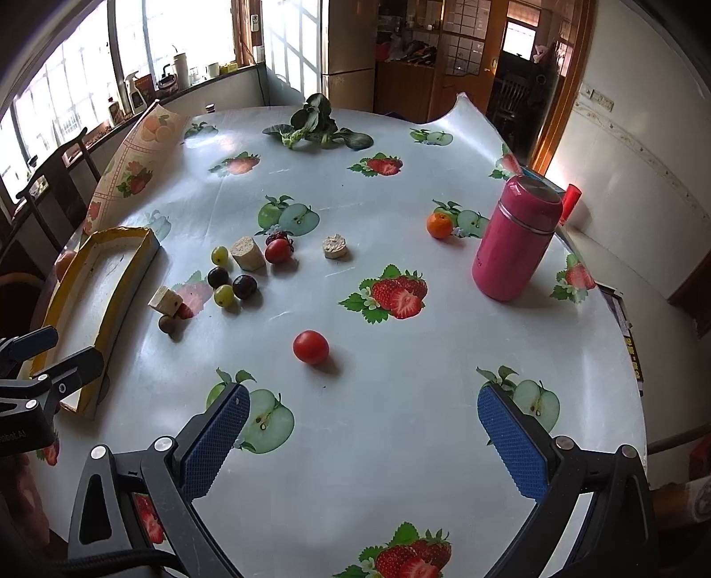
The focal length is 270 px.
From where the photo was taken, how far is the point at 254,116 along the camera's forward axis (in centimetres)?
46.3

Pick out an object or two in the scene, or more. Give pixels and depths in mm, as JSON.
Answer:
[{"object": "matte pink flask", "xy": [515, 238], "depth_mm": 227}, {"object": "smooth red tomato", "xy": [310, 347], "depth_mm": 237}, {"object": "small orange", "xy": [439, 225], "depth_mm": 333}]

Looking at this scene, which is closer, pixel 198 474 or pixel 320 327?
pixel 198 474

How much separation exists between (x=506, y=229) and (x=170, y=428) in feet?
1.263

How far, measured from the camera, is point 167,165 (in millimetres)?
408

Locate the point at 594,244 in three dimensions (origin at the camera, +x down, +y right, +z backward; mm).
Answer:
(-482, 1801, -1520)

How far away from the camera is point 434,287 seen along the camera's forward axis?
302 millimetres

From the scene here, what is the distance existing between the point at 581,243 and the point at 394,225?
1978 millimetres

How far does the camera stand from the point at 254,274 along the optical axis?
12.59 inches

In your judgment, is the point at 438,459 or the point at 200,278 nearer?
the point at 438,459

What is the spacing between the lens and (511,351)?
0.250 meters

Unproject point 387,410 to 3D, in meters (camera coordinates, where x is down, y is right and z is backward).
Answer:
(0.090, 0.022, -0.225)

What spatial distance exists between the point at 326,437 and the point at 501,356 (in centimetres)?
18.5

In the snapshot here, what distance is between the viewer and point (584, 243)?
1510 mm

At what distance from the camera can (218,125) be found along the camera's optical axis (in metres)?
0.452

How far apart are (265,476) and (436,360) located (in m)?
0.188

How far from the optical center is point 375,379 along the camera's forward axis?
9.52 inches

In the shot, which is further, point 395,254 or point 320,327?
point 395,254
